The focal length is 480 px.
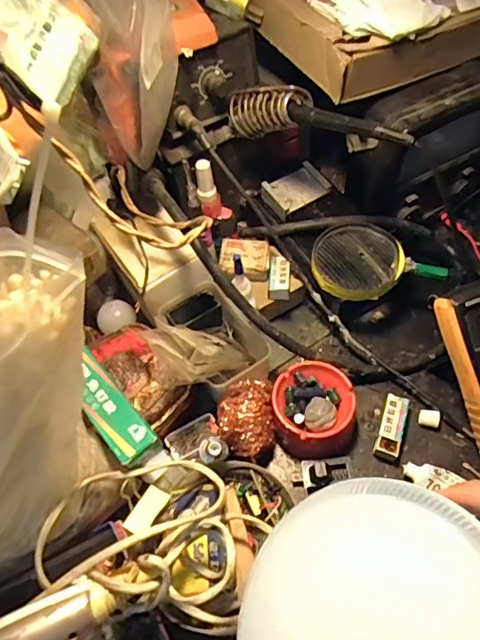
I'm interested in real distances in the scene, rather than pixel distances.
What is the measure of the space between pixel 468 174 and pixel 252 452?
1.334 ft

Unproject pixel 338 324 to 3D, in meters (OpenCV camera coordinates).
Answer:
(0.107, 0.005, 0.514)

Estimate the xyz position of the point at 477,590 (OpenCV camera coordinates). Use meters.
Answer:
(0.122, 0.139, 0.246)

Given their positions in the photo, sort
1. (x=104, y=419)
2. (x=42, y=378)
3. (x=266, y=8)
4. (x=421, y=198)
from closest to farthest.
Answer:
(x=42, y=378)
(x=104, y=419)
(x=266, y=8)
(x=421, y=198)

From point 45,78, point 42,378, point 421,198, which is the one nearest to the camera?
point 42,378

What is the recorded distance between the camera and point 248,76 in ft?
1.69

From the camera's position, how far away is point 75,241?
452mm

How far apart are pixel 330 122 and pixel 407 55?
0.11 meters

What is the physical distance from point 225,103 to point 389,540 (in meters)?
0.43

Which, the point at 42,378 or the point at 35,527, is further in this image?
the point at 35,527

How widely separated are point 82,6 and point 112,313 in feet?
0.94

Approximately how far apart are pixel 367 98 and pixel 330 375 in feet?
0.90

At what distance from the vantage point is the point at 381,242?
0.52 m

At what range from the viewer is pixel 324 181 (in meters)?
0.57

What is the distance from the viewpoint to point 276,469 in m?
0.47

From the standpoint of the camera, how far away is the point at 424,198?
0.55 m

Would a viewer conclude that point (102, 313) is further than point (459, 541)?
Yes

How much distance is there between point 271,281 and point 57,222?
0.22 meters

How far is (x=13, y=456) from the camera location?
0.28 m

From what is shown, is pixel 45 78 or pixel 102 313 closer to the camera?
pixel 45 78

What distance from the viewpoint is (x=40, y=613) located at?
30.2 centimetres

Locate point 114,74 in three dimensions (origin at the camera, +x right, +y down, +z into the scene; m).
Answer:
(-0.114, -0.223, 0.433)

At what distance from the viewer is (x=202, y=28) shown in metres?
0.45
